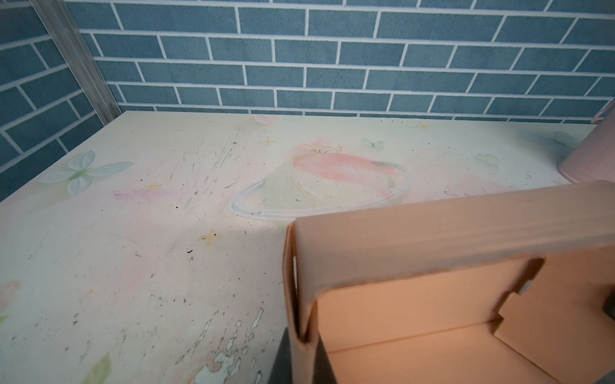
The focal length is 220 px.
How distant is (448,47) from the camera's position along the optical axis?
0.41m

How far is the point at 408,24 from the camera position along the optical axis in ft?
1.28

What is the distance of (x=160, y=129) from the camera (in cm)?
43.2

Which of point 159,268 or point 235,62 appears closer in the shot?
point 159,268

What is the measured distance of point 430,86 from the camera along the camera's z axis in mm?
457

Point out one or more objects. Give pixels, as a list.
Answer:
- doubled cardboard (432, 299)

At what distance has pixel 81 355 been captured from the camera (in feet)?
0.56

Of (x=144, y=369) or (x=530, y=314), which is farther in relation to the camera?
(x=144, y=369)

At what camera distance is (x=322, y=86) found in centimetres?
46.3

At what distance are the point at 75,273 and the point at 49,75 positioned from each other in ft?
1.32

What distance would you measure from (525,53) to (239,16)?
0.54 m

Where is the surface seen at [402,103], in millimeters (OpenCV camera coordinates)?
(231, -221, 481)

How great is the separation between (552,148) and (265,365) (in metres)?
0.61

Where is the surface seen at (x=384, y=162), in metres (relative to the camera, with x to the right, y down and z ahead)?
(0.146, -0.074, 0.367)

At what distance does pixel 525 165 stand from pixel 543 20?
0.24 m

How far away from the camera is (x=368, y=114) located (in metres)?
0.50

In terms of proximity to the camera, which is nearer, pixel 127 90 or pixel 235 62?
pixel 235 62

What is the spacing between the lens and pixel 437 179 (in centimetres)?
33.8
